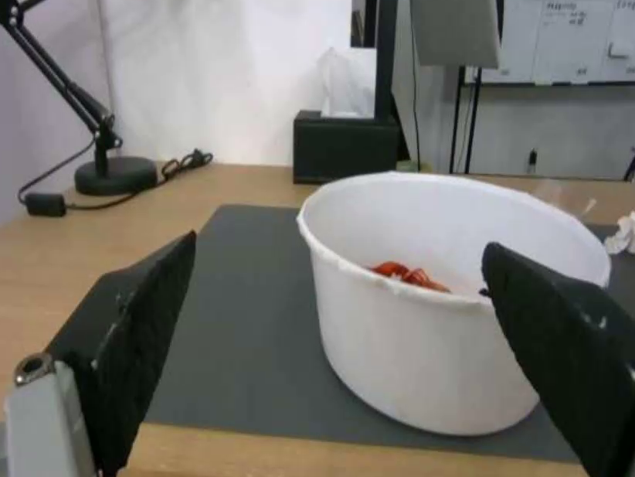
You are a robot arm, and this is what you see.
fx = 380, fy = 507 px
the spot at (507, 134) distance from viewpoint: 293 cm
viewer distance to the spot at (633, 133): 287 cm
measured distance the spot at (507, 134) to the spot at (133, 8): 284 cm
